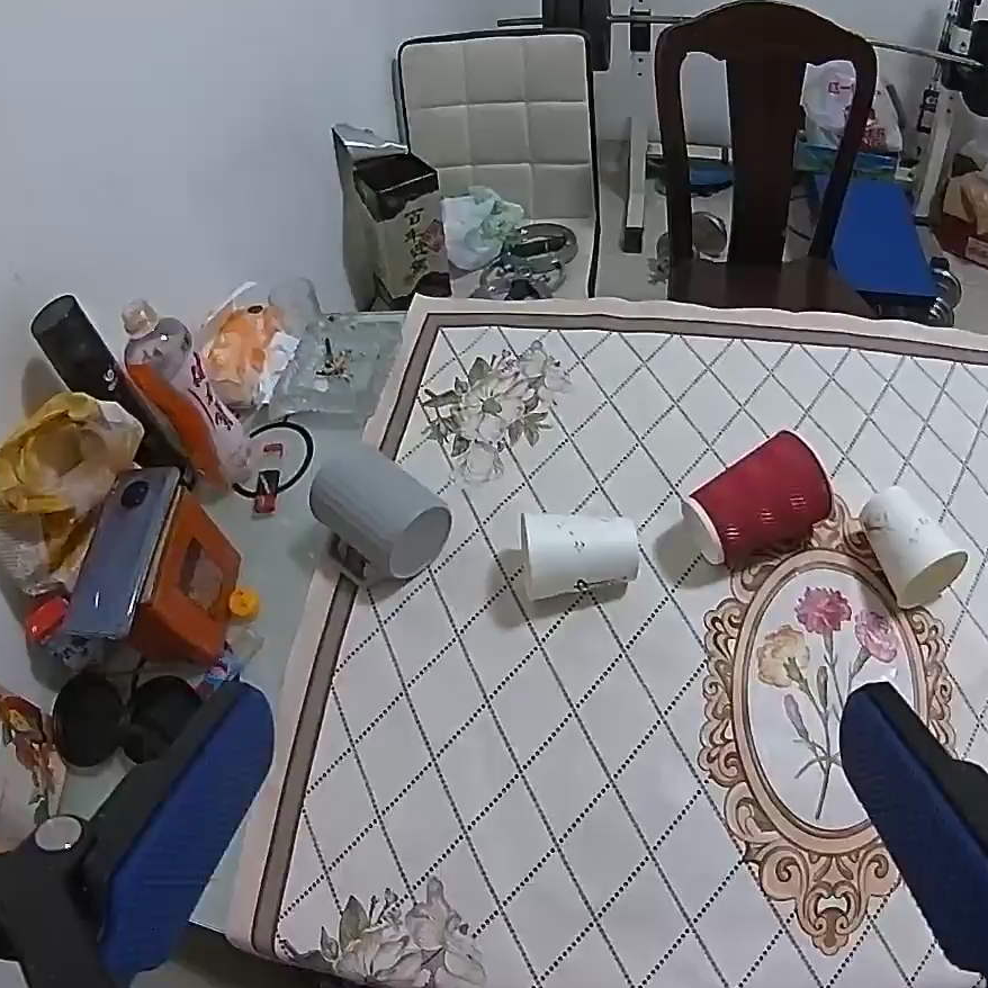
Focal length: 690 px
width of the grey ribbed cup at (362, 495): 8.1 centimetres
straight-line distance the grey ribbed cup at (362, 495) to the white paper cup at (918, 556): 45.2 centimetres
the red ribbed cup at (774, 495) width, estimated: 7.9 centimetres
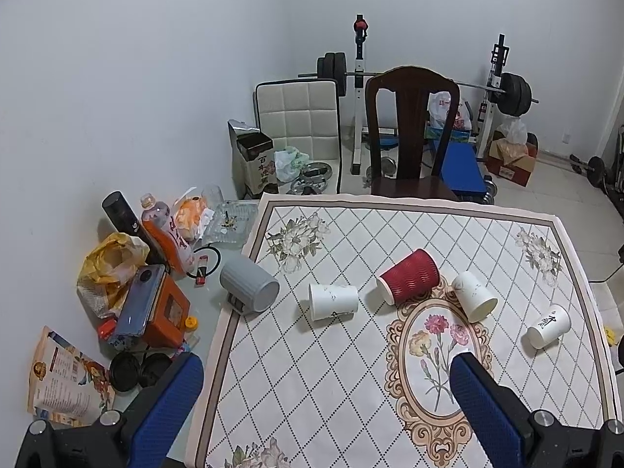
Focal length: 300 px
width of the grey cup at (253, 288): 12.3 centimetres
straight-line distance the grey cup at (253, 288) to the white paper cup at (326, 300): 14.0 centimetres
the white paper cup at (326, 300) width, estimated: 5.6 centimetres
